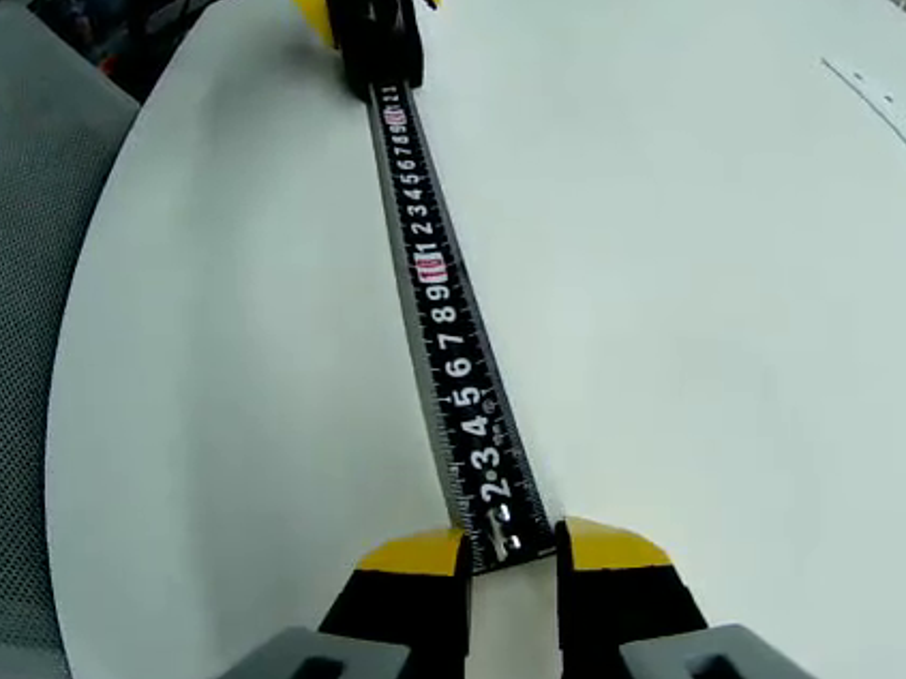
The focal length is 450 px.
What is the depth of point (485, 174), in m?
0.199
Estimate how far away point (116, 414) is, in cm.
14.6
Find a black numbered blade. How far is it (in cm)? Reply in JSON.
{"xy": [478, 453], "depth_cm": 12.8}
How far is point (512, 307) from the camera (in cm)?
16.5
